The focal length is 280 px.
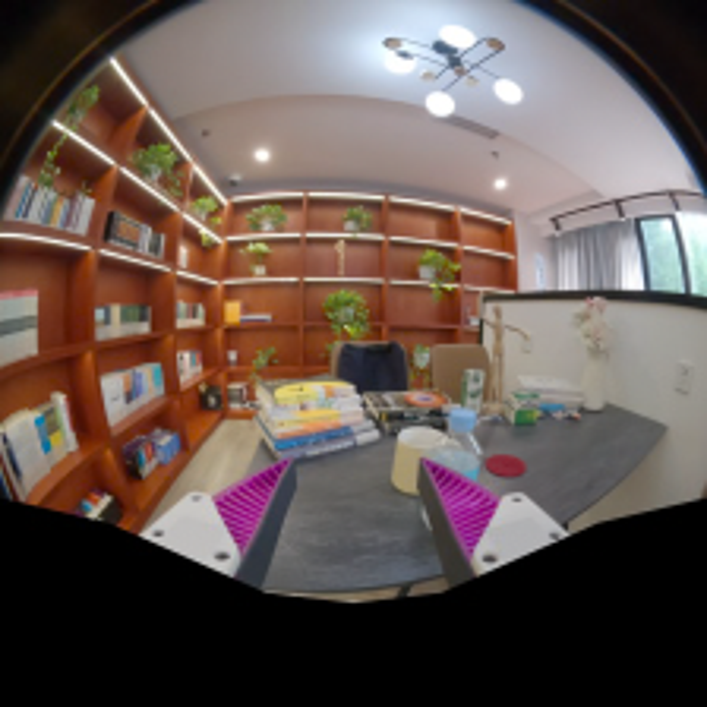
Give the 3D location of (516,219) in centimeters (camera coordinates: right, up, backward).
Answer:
(197.1, 162.6, -265.8)

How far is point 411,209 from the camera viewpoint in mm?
2707

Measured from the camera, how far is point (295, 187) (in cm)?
238.2

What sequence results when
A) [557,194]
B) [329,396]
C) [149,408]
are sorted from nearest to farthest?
[329,396] < [149,408] < [557,194]

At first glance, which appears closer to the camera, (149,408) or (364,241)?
(149,408)

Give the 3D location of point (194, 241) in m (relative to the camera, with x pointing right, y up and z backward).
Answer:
(-1.536, 1.054, -2.144)

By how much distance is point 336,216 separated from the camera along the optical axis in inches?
102.69

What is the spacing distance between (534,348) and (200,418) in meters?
2.694

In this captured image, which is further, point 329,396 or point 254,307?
point 254,307

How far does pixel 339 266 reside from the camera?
266.3 centimetres

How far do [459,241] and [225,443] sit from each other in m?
2.981

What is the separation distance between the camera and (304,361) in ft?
9.136

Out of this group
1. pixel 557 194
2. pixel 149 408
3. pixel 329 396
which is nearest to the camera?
pixel 329 396

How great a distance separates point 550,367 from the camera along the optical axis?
1067 mm

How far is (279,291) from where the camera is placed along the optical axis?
2680 millimetres

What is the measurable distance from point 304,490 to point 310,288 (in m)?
2.475

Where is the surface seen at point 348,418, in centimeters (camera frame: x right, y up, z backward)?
(-1.5, -14.8, -60.5)

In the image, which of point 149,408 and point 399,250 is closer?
point 149,408

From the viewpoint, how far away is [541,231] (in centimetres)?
267.2

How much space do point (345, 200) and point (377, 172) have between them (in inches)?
18.07

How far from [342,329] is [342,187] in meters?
1.470

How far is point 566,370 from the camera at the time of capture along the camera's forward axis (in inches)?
37.79

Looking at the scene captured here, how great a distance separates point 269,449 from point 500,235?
11.441 ft
